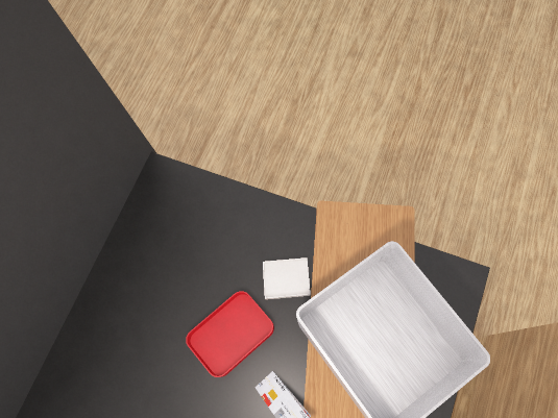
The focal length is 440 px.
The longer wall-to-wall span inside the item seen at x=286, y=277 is 4 in.
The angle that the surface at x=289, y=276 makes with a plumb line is 90 deg.
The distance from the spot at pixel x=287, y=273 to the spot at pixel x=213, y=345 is 9 in.
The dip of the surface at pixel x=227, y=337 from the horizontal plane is 0 deg.
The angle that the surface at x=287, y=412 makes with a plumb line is 52 deg.
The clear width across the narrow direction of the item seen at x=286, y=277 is 3 in.
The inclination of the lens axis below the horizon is 69 deg.
